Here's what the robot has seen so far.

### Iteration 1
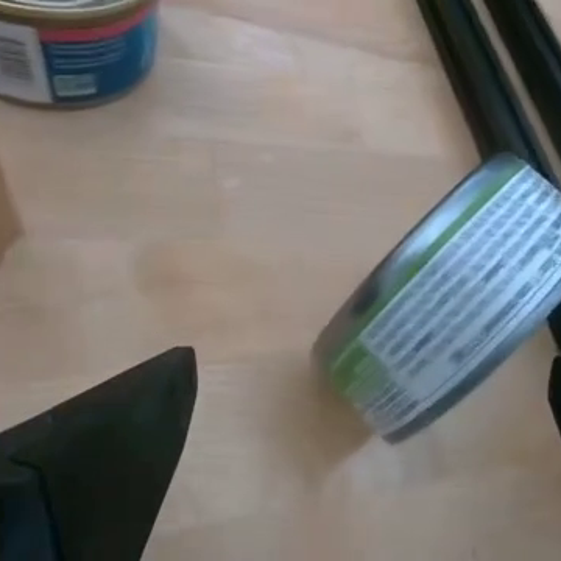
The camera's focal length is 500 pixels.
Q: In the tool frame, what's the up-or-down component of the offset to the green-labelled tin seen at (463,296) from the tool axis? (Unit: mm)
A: 14 up
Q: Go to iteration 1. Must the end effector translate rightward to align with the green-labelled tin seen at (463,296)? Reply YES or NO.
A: YES.

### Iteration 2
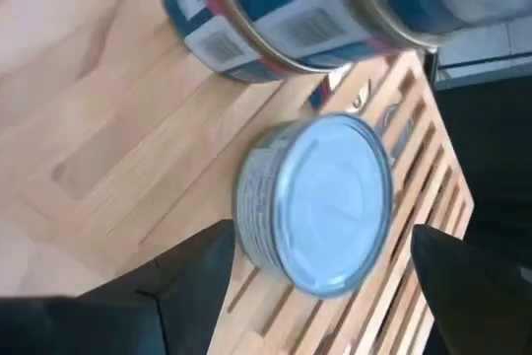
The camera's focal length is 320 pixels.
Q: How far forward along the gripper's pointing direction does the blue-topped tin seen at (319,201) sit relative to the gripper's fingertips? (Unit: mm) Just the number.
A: 32
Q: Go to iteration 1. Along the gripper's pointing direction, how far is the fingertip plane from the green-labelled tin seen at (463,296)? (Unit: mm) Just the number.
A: 5
